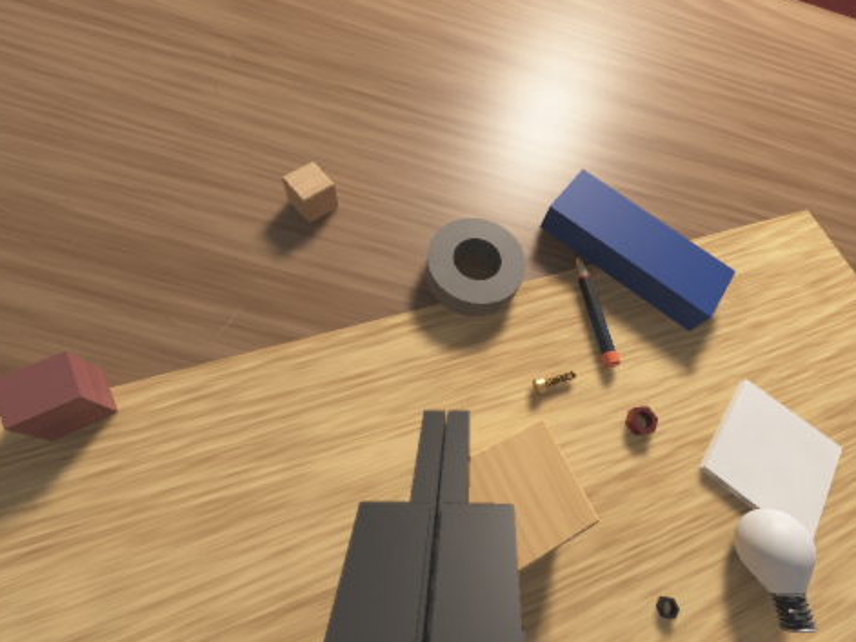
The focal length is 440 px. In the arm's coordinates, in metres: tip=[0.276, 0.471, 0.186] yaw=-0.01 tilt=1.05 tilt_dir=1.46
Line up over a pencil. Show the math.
Pencil: pixel (597, 317)
Going straight down, the gripper lands at: (423, 474)
Error right in the image ≈ 0.108 m
Error up in the image ≈ 0.103 m
Image right, in the arm's axes = (cos(yaw), sin(yaw)) = (cos(-0.01), sin(-0.01)) = (1.000, -0.010)
Image up, in the arm's axes = (-sin(yaw), cos(yaw)) = (0.010, 1.000)
Move = error right × image right + error up × image up = 0.108 × (1.000, -0.010) + 0.103 × (0.010, 1.000) = (0.109, 0.102) m
Target = tip + move = (0.276, 0.471) + (0.109, 0.102) = (0.385, 0.573) m
Length of the move = √(0.109² + 0.102²) = 0.149 m
Already lined up (within 0.02 m)? 0.149 ≥ 0.02, so no
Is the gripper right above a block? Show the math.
Block: pixel (533, 490)
Going straight down, the gripper lands at: (423, 474)
Error right in the image ≈ 0.048 m
Error up in the image ≈ -0.010 m
Image right, in the arm's axes = (cos(yaw), sin(yaw)) = (cos(-0.01), sin(-0.01)) = (1.000, -0.010)
Image up, in the arm's axes = (-sin(yaw), cos(yaw)) = (0.010, 1.000)
Move = error right × image right + error up × image up = 0.048 × (1.000, -0.010) + (-0.010) × (0.010, 1.000) = (0.048, -0.010) m
Target = tip + move = (0.276, 0.471) + (0.048, -0.010) = (0.324, 0.461) m
Length of the move = √(0.048² + (-0.010)²) = 0.049 m
Lined up (within 0.02 m)? 0.049 ≥ 0.02, so no
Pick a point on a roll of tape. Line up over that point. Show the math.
Roll of tape: pixel (484, 246)
Going straight down, the gripper lands at: (423, 474)
Error right in the image ≈ 0.032 m
Error up in the image ≈ 0.147 m
Image right, in the arm's axes = (cos(yaw), sin(yaw)) = (cos(-0.01), sin(-0.01)) = (1.000, -0.010)
Image up, in the arm's axes = (-sin(yaw), cos(yaw)) = (0.010, 1.000)
Move = error right × image right + error up × image up = 0.032 × (1.000, -0.010) + 0.147 × (0.010, 1.000) = (0.033, 0.147) m
Target = tip + move = (0.276, 0.471) + (0.033, 0.147) = (0.309, 0.618) m
Length of the move = √(0.033² + 0.147²) = 0.151 m
Already lined up (within 0.02 m)? 0.151 ≥ 0.02, so no
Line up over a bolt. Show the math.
Bolt: pixel (549, 382)
Going straight down, the gripper lands at: (423, 474)
Error right in the image ≈ 0.074 m
Error up in the image ≈ 0.056 m
Image right, in the arm's axes = (cos(yaw), sin(yaw)) = (cos(-0.01), sin(-0.01)) = (1.000, -0.010)
Image up, in the arm's axes = (-sin(yaw), cos(yaw)) = (0.010, 1.000)
Move = error right × image right + error up × image up = 0.074 × (1.000, -0.010) + 0.056 × (0.010, 1.000) = (0.075, 0.055) m
Target = tip + move = (0.276, 0.471) + (0.075, 0.055) = (0.351, 0.526) m
Length of the move = √(0.075² + 0.055²) = 0.093 m
Already lined up (within 0.02 m)? 0.093 ≥ 0.02, so no
